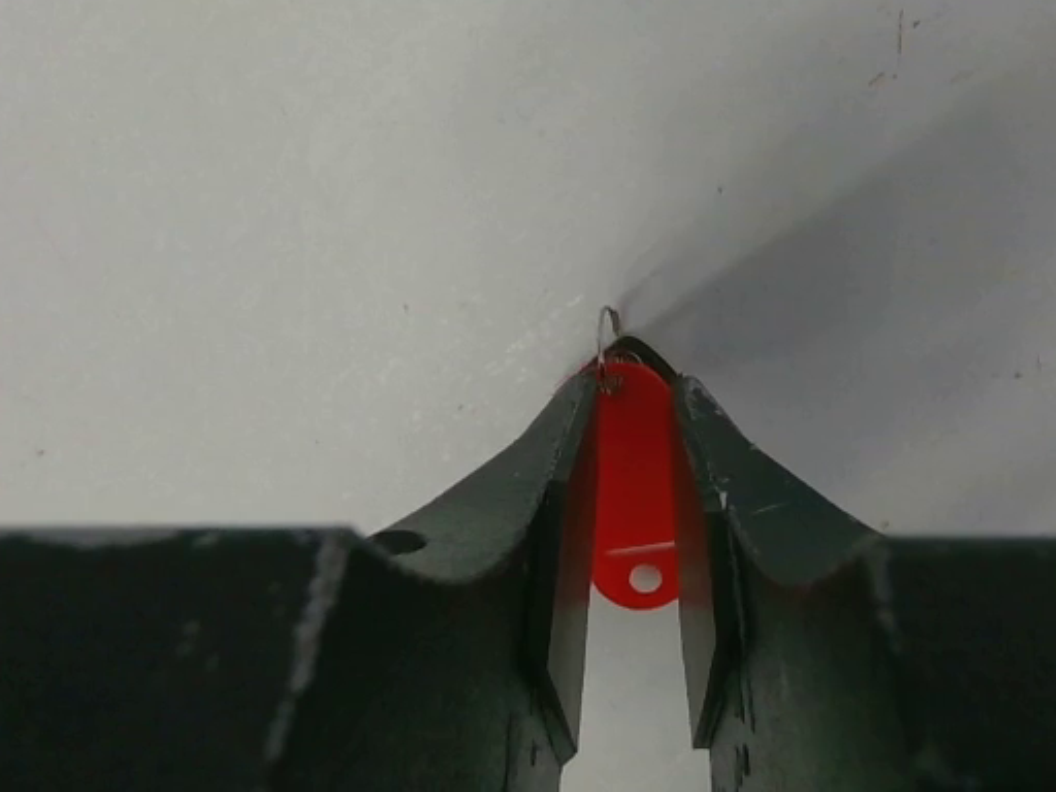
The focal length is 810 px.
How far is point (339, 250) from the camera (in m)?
0.164
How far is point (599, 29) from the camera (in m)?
0.154
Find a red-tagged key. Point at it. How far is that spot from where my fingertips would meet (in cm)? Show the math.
Where the fingertips would meet: at (631, 393), depth ≈ 14.9 cm
Red-tagged key: at (636, 574), depth ≈ 15.7 cm
Ahead = object depth − fingertip depth = 15.7 − 14.9 = 0.8 cm
Right of the fingertips ≈ 0.1 cm
Down from the fingertips ≈ 3.6 cm
Distance = √(ahead² + right² + down²) = √(0.8² + 0.1² + 3.6²) = 3.7 cm
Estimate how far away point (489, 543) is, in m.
0.075
